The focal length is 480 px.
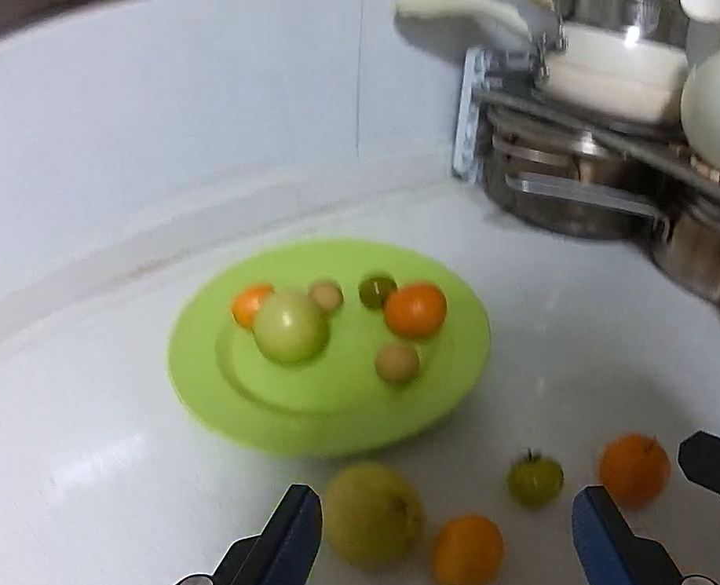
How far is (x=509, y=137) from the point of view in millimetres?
457

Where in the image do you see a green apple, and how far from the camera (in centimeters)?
[289, 328], 29.6 centimeters

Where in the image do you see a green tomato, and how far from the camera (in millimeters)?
(535, 481), 214 millimeters

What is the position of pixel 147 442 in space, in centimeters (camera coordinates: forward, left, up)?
(27.1, 13.7, -8.7)

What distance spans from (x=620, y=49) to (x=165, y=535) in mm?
513

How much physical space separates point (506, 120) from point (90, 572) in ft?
1.632

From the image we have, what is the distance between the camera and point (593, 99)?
0.394 m

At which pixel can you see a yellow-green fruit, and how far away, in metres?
(373, 517), 0.184 metres

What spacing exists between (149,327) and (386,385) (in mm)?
202

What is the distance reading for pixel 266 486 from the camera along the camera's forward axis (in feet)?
0.804

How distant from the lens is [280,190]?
1.548ft

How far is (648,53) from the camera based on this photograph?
1.159ft

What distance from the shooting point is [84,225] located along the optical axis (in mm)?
387

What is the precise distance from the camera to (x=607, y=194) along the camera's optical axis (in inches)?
15.89

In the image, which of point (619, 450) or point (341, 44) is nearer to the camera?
point (619, 450)

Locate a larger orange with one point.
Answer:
[634, 469]

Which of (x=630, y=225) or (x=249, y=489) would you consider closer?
(x=249, y=489)

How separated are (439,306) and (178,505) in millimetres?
205

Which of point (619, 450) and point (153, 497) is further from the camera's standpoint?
point (153, 497)

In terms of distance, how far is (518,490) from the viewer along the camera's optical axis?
0.218 m

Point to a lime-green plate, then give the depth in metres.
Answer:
(200, 379), 0.291 metres

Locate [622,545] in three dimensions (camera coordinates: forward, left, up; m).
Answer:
(0.073, -0.050, -0.048)
